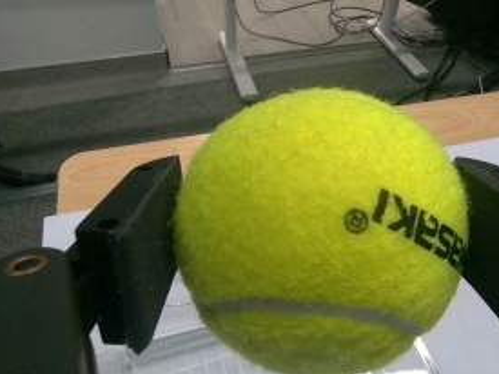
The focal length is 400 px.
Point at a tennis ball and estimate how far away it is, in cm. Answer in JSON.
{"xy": [320, 218], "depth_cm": 7.7}
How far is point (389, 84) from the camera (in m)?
1.74
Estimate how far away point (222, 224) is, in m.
0.08
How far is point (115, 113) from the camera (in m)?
1.49
